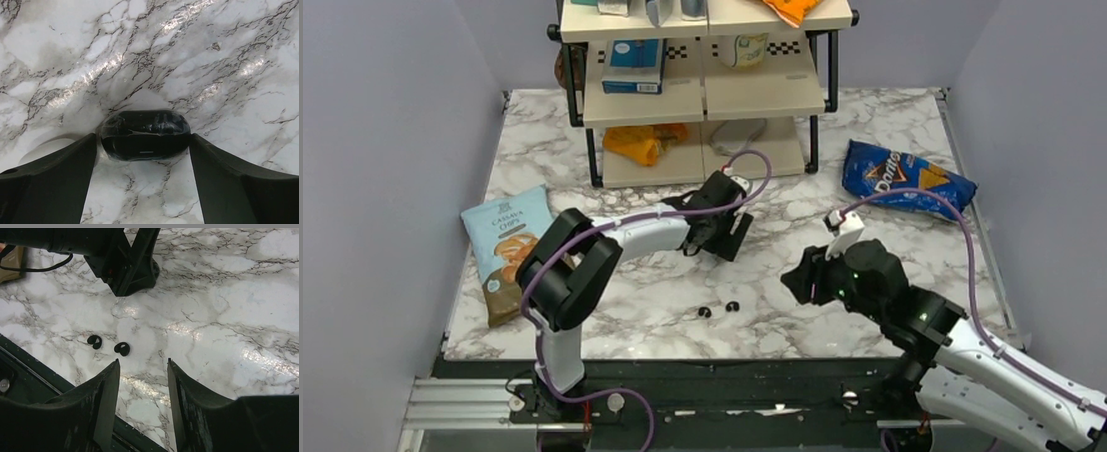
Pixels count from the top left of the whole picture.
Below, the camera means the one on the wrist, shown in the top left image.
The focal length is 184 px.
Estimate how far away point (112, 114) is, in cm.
14.8
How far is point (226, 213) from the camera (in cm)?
7.7
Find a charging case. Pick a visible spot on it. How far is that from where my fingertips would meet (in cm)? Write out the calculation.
Where the fingertips would meet: pixel (142, 137), depth ≈ 14.9 cm
Charging case: pixel (145, 135), depth ≈ 12.7 cm
Ahead = object depth - fingertip depth = 12.7 - 14.9 = -2.2 cm
Right of the fingertips ≈ 0.3 cm
Down from the fingertips ≈ -0.4 cm
Straight-line distance = √(ahead² + right² + down²) = √((-2.2)² + 0.3² + (-0.4)²) = 2.3 cm
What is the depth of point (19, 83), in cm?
13.8
